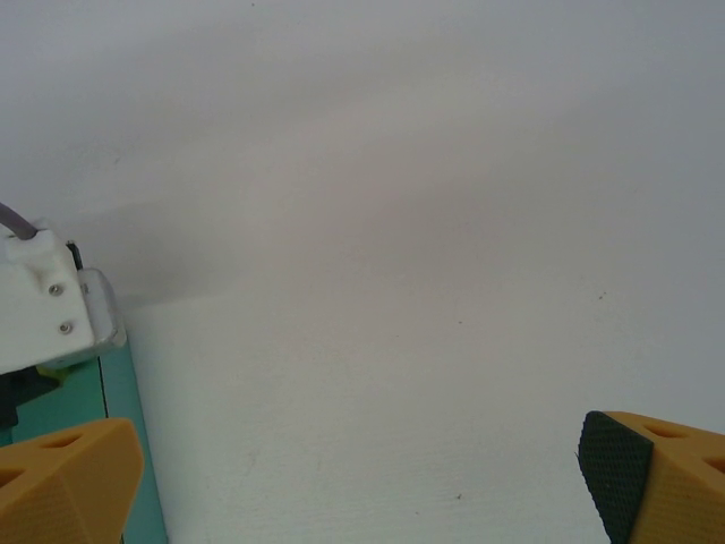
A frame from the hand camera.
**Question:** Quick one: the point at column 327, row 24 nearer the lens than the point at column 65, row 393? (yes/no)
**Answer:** No

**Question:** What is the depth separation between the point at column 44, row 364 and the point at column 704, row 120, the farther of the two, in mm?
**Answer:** 64 mm

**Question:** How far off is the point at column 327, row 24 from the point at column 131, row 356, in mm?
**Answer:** 283 mm

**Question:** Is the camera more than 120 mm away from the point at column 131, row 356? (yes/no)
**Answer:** Yes

